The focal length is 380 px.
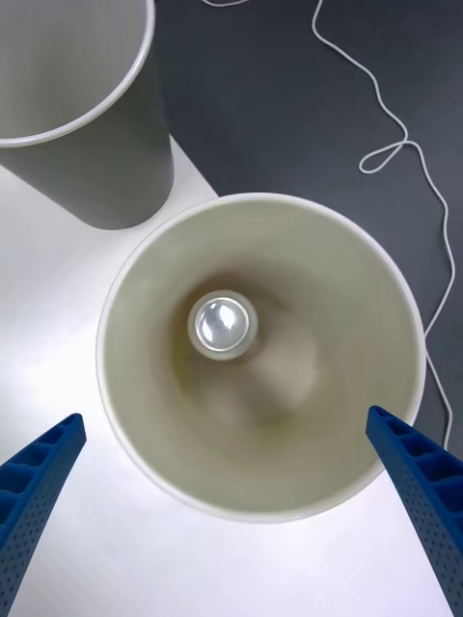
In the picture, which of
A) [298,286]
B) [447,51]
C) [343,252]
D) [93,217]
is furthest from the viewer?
[447,51]

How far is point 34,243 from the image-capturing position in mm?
525

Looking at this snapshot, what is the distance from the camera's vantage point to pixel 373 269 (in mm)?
255

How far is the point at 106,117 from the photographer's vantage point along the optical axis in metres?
0.290

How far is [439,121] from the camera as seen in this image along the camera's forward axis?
1.222 meters

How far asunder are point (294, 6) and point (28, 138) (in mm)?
1475

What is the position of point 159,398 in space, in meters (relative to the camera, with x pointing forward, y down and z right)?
(0.326, 0.075, -0.058)

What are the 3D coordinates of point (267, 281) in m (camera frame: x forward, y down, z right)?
(0.390, -0.031, 0.041)

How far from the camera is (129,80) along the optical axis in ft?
0.932

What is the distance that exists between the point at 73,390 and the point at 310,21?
148.4cm

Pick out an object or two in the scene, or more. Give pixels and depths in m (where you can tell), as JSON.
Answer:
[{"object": "can", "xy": [223, 325]}, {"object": "green bin", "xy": [289, 516], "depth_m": 0.221}]

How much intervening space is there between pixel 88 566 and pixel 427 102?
59.62 inches

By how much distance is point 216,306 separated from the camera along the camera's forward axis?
0.362 m

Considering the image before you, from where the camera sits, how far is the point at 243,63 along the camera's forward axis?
1302 millimetres

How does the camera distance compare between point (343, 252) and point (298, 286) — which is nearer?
point (343, 252)

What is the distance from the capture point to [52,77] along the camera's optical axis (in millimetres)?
411

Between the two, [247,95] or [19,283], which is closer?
[19,283]

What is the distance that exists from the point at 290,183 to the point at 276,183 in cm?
4.6
